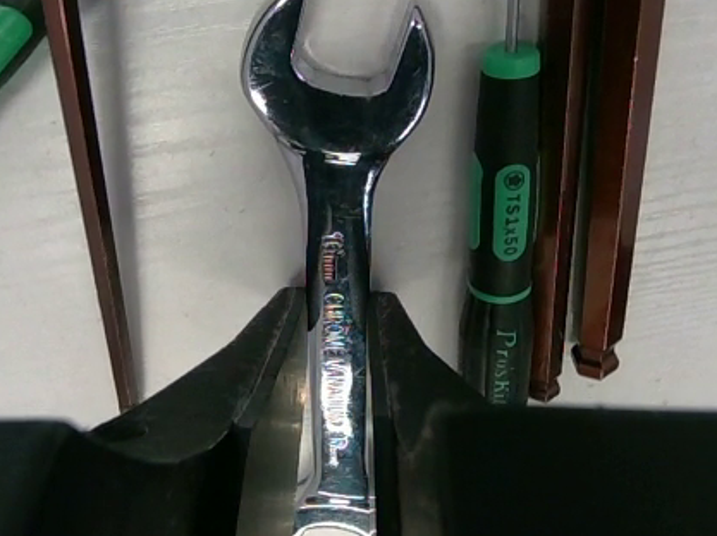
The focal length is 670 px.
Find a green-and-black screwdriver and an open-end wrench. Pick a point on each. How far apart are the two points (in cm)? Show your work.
Green-and-black screwdriver: at (497, 316), depth ≈ 13.8 cm
Open-end wrench: at (337, 124), depth ≈ 11.8 cm
Offset across the image ≈ 4.9 cm
Depth offset = 13.8 - 11.8 = 2.0 cm
Distance = sqrt(offset across the image^2 + depth offset^2) = sqrt(4.9^2 + 2.0^2) = 5.3 cm
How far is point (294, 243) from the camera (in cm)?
14.0
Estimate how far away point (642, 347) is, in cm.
16.5
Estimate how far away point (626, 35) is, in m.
0.109
